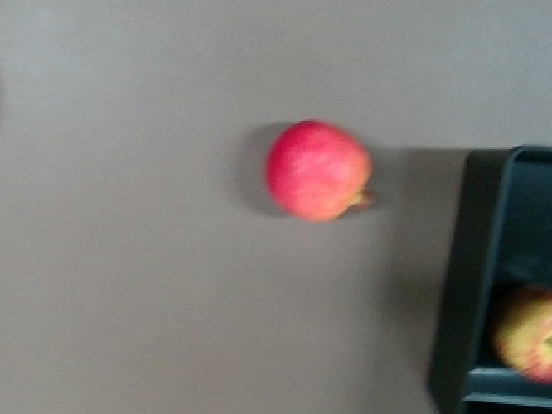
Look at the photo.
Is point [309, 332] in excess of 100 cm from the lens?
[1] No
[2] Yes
1
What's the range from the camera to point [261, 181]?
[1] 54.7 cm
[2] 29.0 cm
1
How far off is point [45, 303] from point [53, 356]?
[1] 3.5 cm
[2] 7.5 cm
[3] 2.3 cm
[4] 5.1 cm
4
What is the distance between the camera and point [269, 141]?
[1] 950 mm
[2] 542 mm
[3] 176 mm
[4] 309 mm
2
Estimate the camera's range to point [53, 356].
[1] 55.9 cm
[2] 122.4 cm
1
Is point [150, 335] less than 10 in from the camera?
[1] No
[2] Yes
1
